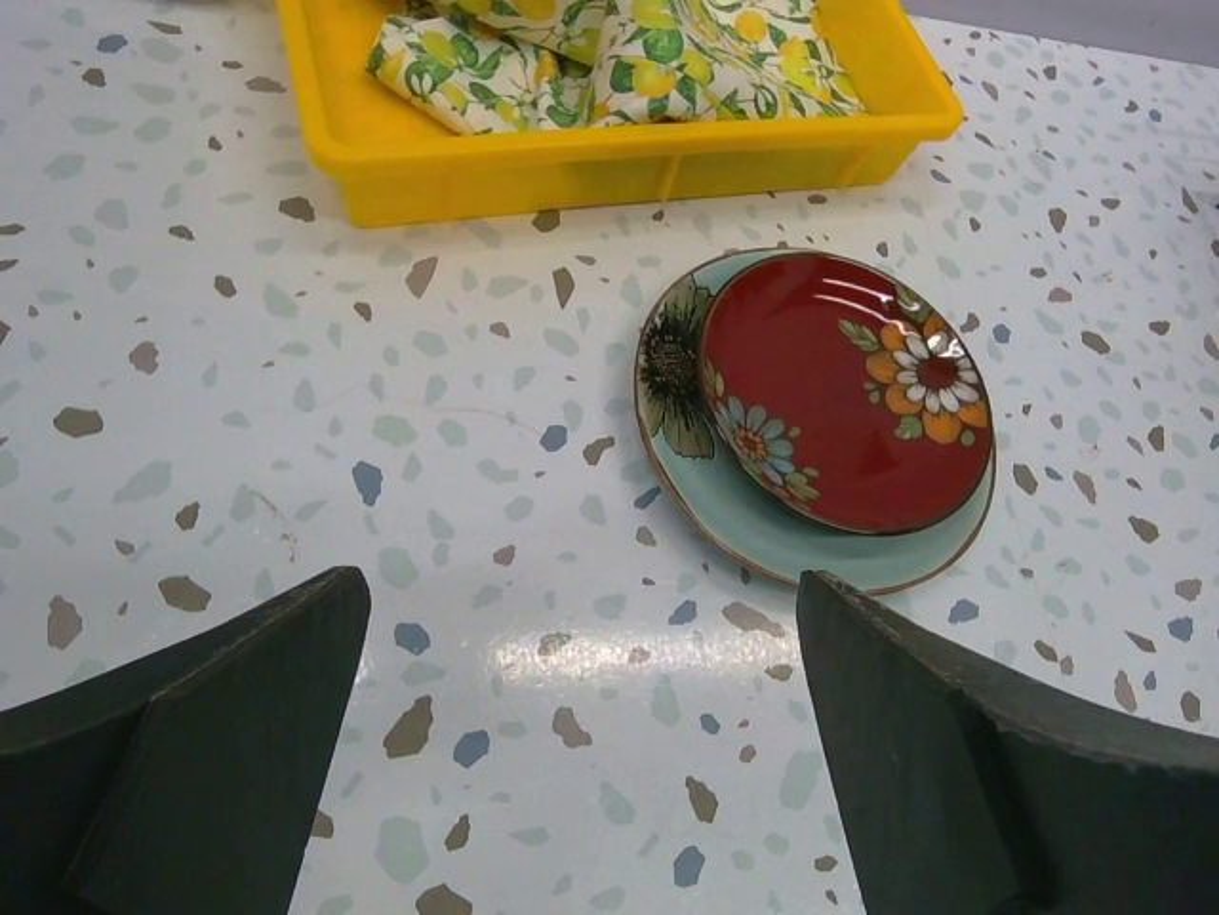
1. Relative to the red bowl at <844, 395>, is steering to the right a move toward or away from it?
Toward
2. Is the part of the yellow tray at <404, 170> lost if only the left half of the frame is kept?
No
